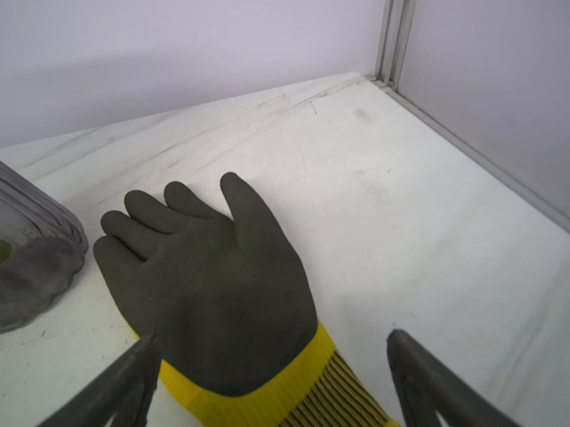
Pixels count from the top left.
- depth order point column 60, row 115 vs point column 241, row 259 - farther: point column 60, row 115
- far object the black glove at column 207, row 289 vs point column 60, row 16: point column 60, row 16
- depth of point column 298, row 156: 26.4 centimeters
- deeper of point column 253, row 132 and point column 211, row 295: point column 253, row 132
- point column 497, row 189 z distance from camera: 21.4 centimeters
